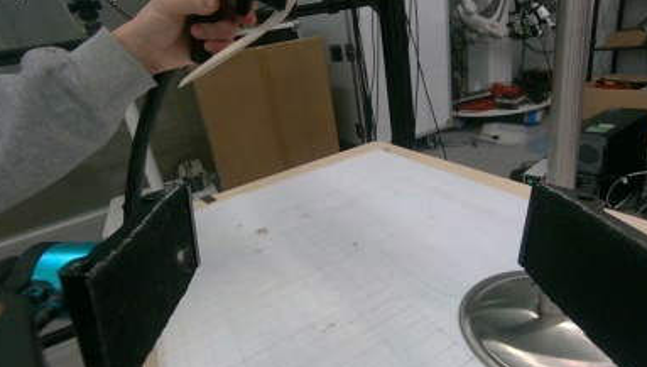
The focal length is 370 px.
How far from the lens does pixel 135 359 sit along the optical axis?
0.217 ft

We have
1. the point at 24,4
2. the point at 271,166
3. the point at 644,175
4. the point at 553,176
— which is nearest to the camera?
the point at 553,176

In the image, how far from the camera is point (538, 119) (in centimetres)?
302.6

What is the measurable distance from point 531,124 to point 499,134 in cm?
41.4

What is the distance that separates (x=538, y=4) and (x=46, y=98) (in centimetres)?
359.6

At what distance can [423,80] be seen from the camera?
2.62 m

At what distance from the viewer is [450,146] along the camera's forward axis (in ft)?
9.55

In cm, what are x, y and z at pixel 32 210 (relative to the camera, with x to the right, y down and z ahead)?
(-184.9, 17.2, 229.5)

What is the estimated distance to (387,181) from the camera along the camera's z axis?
0.66m

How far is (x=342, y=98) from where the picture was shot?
2.58m

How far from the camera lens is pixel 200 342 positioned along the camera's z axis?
0.37 meters

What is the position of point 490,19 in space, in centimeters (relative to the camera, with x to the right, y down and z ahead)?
(132.3, -129.7, 291.1)

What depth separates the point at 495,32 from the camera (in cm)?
290.2

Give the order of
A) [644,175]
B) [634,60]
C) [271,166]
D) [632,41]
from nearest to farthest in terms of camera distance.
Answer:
[644,175], [271,166], [632,41], [634,60]

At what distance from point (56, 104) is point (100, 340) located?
372mm

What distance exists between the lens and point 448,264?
420 millimetres

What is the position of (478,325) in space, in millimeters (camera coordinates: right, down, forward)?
(138, 126, 327)

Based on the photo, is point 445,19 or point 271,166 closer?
point 271,166

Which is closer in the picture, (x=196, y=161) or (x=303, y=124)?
(x=303, y=124)

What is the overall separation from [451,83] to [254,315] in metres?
3.10

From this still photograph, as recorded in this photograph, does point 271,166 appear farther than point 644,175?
Yes

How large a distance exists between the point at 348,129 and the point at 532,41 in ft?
7.23

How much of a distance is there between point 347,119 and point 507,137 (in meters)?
1.24
